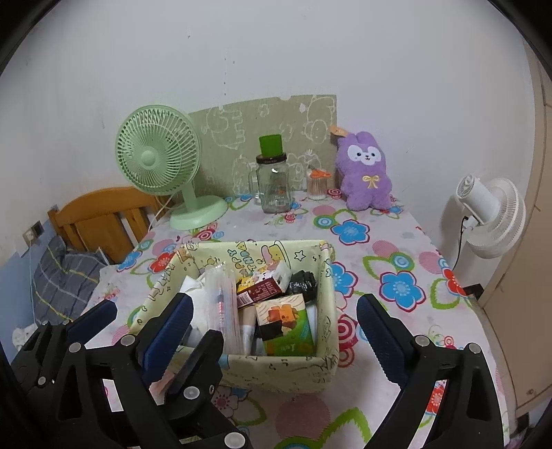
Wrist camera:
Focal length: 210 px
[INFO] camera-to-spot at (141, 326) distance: 17 centimetres
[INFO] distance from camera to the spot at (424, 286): 27 centimetres
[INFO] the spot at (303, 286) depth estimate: 24 centimetres
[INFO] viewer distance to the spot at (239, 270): 28 centimetres
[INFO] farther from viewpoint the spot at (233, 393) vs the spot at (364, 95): the spot at (364, 95)
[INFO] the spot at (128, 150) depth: 36 centimetres
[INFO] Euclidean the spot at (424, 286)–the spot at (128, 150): 63 centimetres
